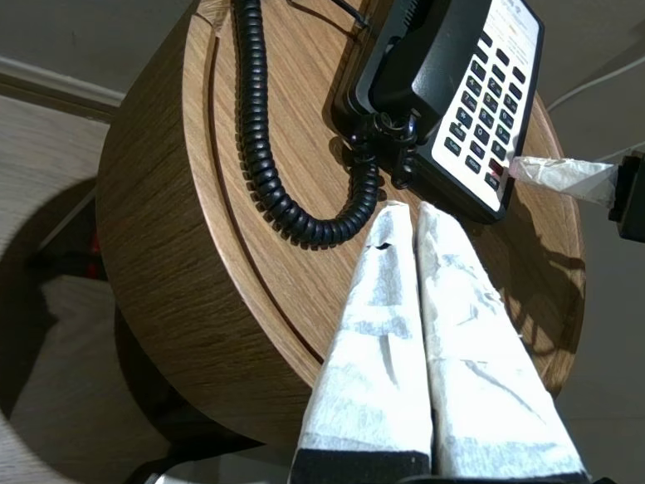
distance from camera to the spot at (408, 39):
13.4 inches
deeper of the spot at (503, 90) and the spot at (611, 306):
the spot at (611, 306)
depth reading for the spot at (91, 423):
33.9 inches
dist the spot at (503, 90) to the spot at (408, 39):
4.5 inches
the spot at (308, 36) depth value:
13.9 inches
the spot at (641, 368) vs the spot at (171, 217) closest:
the spot at (171, 217)
